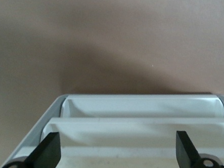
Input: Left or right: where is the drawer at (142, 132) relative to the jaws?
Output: right
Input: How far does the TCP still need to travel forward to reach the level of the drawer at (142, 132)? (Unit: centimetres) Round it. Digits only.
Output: 9
